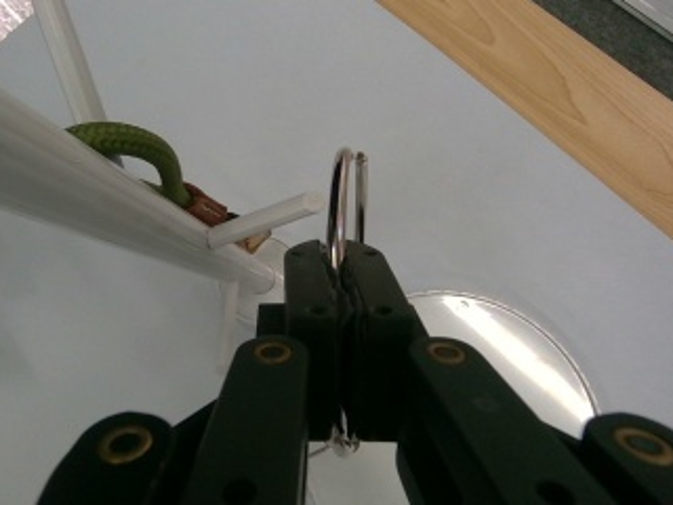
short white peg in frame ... Yes
